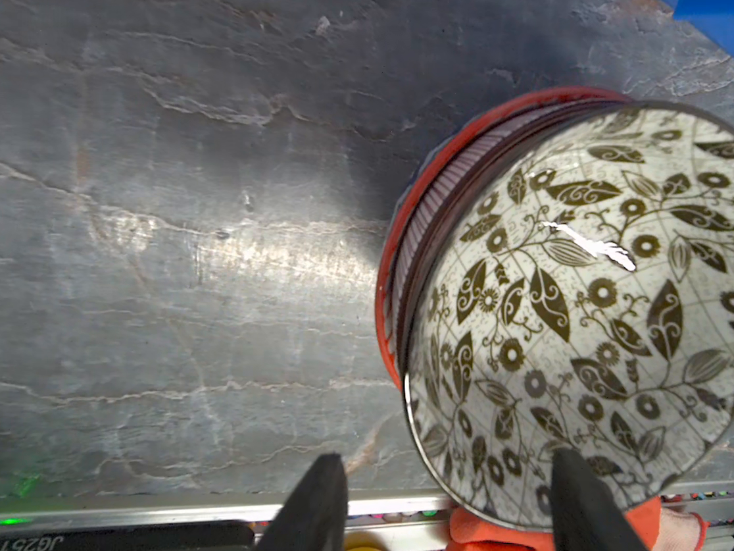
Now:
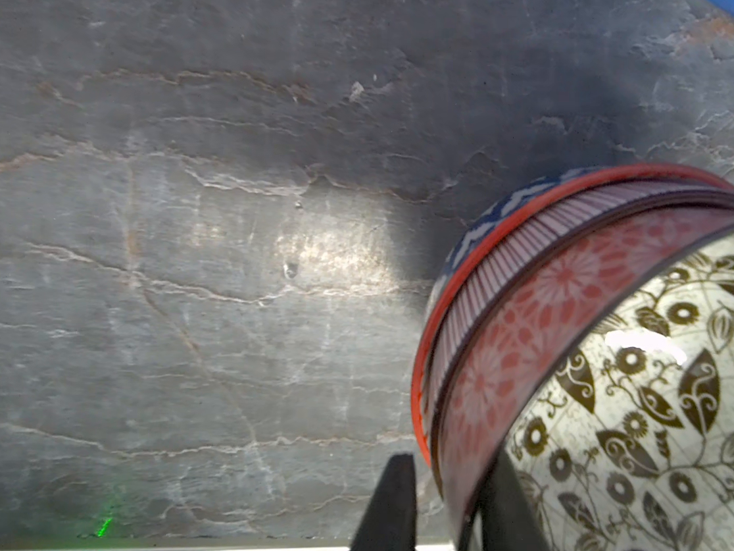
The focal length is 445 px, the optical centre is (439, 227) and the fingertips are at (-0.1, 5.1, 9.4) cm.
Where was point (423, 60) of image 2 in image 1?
[387, 1]
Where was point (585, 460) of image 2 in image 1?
[559, 383]
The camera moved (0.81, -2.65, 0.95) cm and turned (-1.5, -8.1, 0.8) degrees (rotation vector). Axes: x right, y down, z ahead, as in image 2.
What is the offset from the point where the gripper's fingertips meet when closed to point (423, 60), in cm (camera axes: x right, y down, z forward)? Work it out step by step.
Same point in image 1: (387, 1)
Lens distortion: small, but non-square pixels can throw off triangulation
Estimated depth ≈ 14.6 cm
Right of the camera ≈ -0.5 cm
Down from the camera ≈ -5.1 cm
Offset = (right, down, depth) - fingertips = (-0.5, -5.1, 14.6) - (-0.1, 5.1, 9.4) = (-0.4, -10.2, 5.2) cm
Would the fingertips close on that exact spot? no
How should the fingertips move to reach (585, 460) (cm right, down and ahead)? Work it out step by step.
Same point in image 1: (559, 383)
Lens distortion: small
Without the rotation = (559, 383) rotated by (1.5, 8.1, -0.8) degrees = (630, 375)
Parallax in y = 375 - 460 = -85 px
Pixels from centre = 375 - 227 = 148 px
Depth = (focal length × move down - pixels from centre × move ahead) / parallax = (445 × (-2.65) - 148 × 0.95) / (-85) = (-1179.25 - 140.6) / (-85) = -1319.85 / (-85) = 15.5 cm
Right of the camera ≈ 5.1 cm
Down from the camera ≈ 7.6 cm
Offset = (right, down, depth) - fingertips = (5.1, 7.6, 15.5) - (-0.1, 5.1, 9.4) = (5.2, 2.5, 6.1) cm
Would the fingertips close on that exact spot? no
